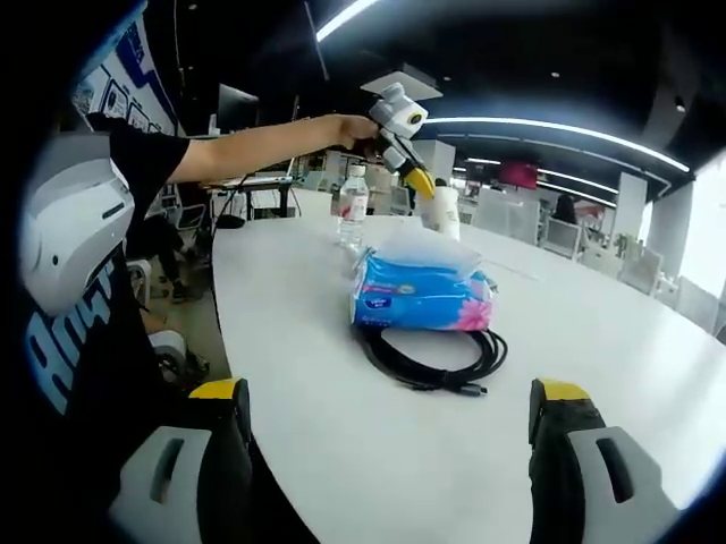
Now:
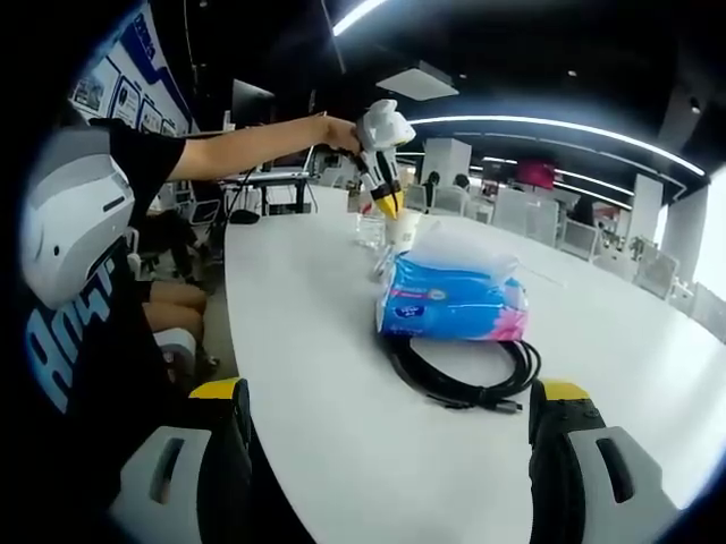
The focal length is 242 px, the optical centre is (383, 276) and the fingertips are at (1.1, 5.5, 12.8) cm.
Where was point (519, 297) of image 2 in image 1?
[484, 290]
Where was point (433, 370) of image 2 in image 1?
[402, 356]
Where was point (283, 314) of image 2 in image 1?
[268, 311]
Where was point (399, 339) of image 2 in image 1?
[372, 330]
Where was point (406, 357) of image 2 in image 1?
[377, 345]
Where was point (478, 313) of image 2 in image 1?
[442, 304]
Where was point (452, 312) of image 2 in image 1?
[418, 303]
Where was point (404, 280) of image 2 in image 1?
[375, 276]
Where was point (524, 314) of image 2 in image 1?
[488, 305]
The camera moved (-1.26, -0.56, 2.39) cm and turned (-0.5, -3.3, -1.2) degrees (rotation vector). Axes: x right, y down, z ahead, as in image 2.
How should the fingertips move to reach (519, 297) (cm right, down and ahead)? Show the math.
Match in image 1: (484, 290)
Lens distortion: too large to triangulate
Depth ~ 20.7 cm
Right of the camera ~ 13.1 cm
Down from the camera ~ 2.0 cm
Offset = (right, down, depth) - fingertips = (13.1, 2.0, 20.7) - (1.1, 5.5, 12.8) = (12.0, -3.5, 7.9) cm
Between the fingers? no
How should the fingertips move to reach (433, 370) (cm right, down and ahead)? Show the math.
Match in image 1: (402, 356)
Lens distortion: too large to triangulate
Depth ~ 17.0 cm
Right of the camera ~ 3.8 cm
Down from the camera ~ 7.1 cm
Offset = (right, down, depth) - fingertips = (3.8, 7.1, 17.0) - (1.1, 5.5, 12.8) = (2.7, 1.6, 4.2) cm
Between the fingers? no
